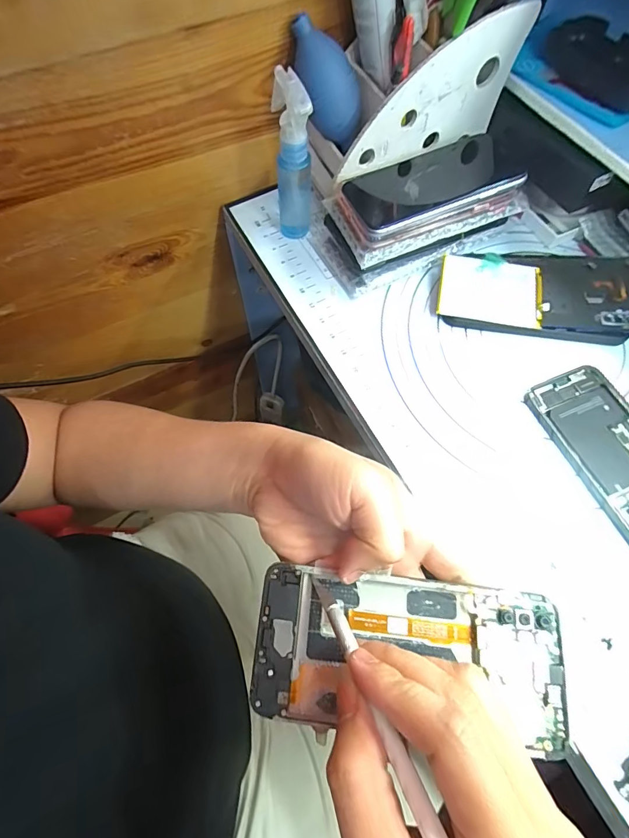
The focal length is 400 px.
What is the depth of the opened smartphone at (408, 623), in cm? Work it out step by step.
Edge pixels: (256, 639), (565, 680)
Actual span across the line of sight: about 16.0 cm
Span in pixels = sqrt((565 - 256)^2 + (680 - 639)^2) = 312 px
Distance from the camera = focal length * actual span / span in pixels = 400 * 16.0 / 312 = 20.5 cm
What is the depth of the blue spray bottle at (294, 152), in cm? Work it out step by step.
Edge pixels: (291, 67), (290, 237)
Actual span across the line of sight: about 15.5 cm
Span in pixels = sqrt((291 - 290)^2 + (237 - 67)^2) = 170 px
Distance from the camera = focal length * actual span / span in pixels = 400 * 15.5 / 170 = 36.5 cm
